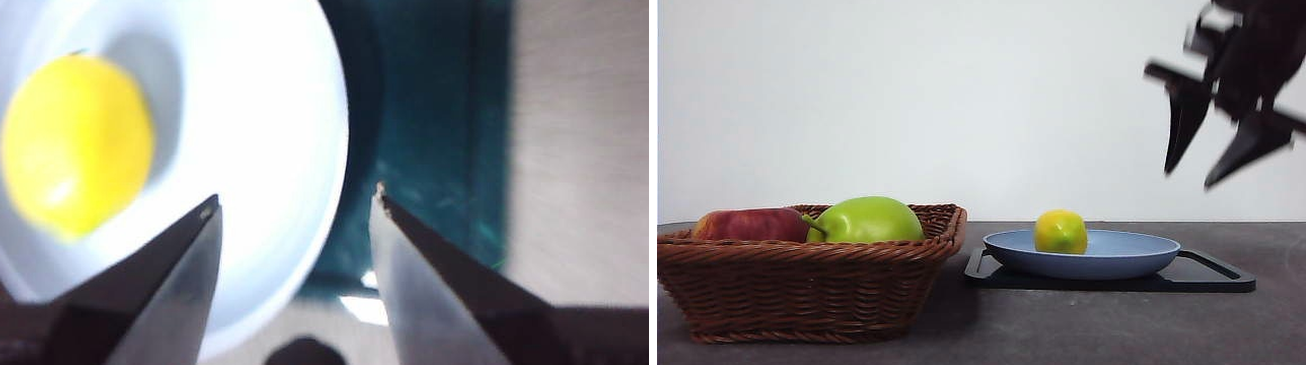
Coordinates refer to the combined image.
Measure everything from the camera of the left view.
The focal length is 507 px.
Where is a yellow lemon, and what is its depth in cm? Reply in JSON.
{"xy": [75, 145], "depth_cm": 19.3}
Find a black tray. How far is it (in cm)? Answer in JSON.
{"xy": [435, 65], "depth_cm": 19.8}
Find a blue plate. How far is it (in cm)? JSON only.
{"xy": [256, 65], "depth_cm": 21.6}
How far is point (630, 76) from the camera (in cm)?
17.8
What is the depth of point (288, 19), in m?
0.202
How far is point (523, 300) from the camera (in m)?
0.081
